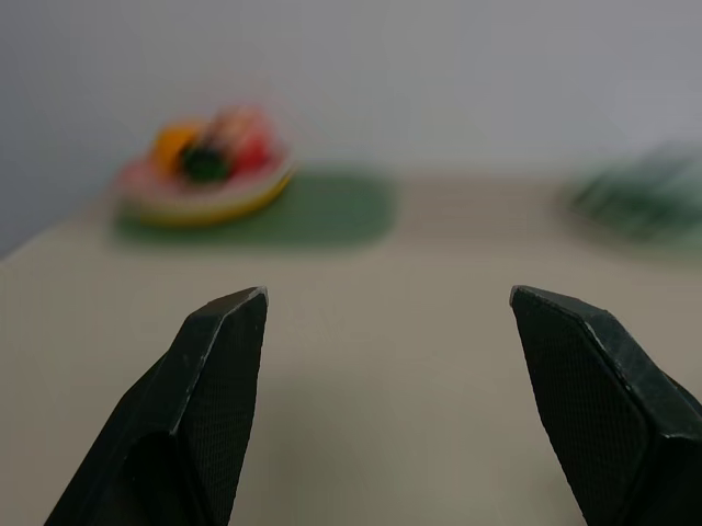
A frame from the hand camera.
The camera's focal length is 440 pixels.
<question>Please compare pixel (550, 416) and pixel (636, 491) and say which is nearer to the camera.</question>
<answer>pixel (636, 491)</answer>
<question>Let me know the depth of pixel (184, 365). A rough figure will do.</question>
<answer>6 centimeters</answer>
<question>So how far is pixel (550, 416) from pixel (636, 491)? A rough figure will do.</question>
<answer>2 centimeters</answer>
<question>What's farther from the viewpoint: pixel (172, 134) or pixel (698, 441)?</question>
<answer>pixel (172, 134)</answer>
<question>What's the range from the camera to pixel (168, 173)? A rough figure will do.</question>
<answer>49 centimeters</answer>
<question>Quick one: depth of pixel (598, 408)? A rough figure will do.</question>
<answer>7 centimeters</answer>
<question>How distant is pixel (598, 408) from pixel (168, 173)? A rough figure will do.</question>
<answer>50 centimeters</answer>
